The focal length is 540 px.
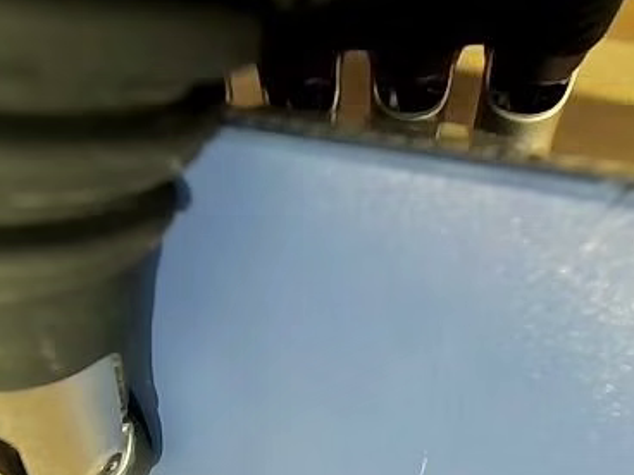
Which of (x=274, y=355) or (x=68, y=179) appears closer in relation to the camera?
(x=68, y=179)

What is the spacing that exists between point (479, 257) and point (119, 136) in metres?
0.05

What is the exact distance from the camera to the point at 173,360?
92 millimetres

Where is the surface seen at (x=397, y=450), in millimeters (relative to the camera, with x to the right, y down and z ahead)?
(13, 33, 83)

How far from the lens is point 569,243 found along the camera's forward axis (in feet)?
0.22

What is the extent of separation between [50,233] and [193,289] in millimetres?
27

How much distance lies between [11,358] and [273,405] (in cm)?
4.1

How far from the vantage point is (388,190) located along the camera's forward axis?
0.07 metres

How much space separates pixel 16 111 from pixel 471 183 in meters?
0.05

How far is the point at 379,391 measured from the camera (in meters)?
0.08

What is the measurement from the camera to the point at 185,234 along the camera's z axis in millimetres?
85

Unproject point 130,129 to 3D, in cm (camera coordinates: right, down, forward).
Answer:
(-2.2, -1.2, 6.5)

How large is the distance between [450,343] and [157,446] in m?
0.06

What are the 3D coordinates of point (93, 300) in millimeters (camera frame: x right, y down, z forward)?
(-34, 9, 80)

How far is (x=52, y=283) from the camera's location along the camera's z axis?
71mm

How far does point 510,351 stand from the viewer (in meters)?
0.07

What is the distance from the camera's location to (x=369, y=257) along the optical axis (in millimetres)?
75

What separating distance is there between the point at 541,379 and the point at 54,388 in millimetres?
70

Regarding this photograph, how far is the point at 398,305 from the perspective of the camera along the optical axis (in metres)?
0.08

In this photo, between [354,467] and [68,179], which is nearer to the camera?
[68,179]
